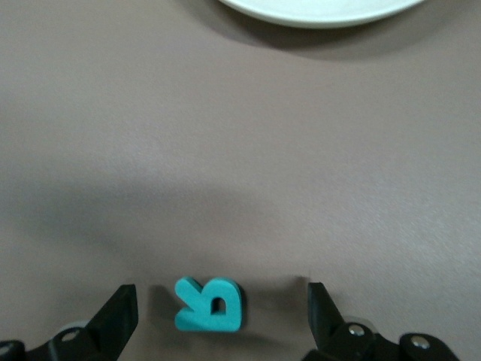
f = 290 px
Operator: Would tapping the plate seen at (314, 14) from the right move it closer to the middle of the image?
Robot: Yes
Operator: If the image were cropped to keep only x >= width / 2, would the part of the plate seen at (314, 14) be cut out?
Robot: No
